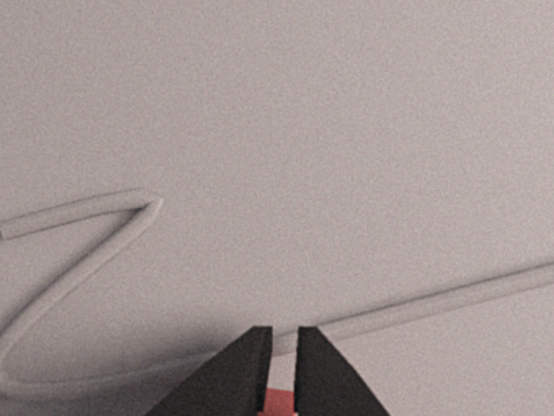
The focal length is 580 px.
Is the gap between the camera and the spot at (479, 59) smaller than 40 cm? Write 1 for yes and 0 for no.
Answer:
1
